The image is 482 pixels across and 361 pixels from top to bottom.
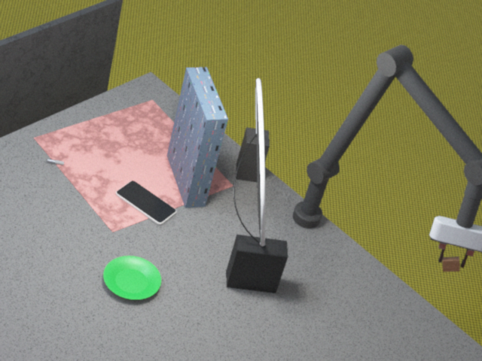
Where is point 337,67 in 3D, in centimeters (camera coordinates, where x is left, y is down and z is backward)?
(-40.6, -47.9, -530.3)

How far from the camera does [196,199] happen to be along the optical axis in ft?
10.86

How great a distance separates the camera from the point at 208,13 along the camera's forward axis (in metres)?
5.40

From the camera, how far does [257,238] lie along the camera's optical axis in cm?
310.0

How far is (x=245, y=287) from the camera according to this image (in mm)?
3148

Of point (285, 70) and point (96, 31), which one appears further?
point (285, 70)

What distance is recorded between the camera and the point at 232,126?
4879 millimetres

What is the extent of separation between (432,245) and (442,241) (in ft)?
5.37

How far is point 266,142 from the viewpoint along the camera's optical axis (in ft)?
11.05

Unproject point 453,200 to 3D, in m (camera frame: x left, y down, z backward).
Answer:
(-0.820, 0.077, -4.831)

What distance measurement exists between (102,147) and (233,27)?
6.694ft

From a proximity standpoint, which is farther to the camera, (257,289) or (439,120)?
(257,289)

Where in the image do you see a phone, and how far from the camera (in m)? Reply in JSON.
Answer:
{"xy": [146, 202], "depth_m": 3.296}

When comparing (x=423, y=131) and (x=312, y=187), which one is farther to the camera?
(x=423, y=131)

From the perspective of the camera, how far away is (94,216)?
3233 mm

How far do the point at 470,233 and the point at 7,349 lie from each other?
111.7cm

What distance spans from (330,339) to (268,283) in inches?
8.16

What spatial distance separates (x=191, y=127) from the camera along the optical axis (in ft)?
10.61

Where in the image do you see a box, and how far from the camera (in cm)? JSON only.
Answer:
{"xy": [196, 137], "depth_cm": 319.6}
